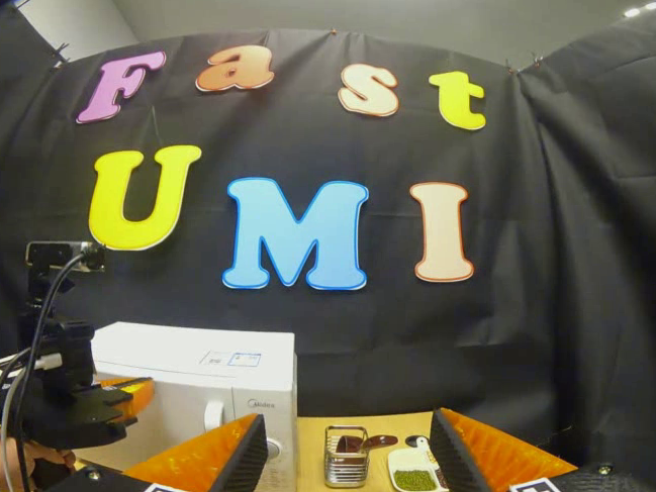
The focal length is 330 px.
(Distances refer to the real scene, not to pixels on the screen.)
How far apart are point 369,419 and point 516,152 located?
3.259 ft

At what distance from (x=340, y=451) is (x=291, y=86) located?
3.303ft

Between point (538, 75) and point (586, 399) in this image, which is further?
point (538, 75)

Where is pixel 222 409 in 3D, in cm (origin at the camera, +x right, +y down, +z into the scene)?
(-13.9, 23.3, 35.1)

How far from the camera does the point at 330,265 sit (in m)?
0.78

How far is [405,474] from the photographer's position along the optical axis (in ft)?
1.35

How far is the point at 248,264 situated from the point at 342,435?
1.578 ft

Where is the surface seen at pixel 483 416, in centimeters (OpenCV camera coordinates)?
(43.8, 53.2, 71.3)

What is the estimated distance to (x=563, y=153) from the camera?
2.597ft

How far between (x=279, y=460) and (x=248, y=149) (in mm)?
780

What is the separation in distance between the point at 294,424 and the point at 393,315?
434 mm

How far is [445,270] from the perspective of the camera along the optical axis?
0.80m

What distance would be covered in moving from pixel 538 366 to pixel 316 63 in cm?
124.2

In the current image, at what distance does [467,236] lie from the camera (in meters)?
0.82

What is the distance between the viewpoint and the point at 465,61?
95.5 cm

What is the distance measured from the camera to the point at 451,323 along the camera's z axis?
2.526ft

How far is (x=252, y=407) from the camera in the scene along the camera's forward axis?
1.178 ft

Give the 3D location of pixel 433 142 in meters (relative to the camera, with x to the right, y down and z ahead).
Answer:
(0.296, -0.345, 0.862)

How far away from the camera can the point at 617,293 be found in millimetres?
585
